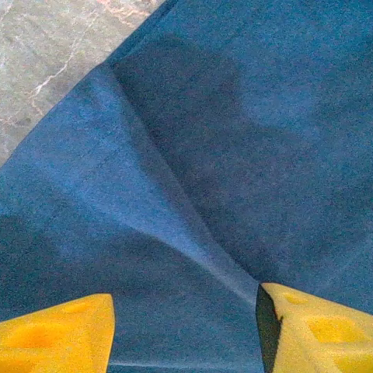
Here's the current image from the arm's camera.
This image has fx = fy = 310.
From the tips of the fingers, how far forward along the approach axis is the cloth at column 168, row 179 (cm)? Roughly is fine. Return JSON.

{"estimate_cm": 5}

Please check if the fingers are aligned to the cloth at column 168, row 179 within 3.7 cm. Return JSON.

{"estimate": true}

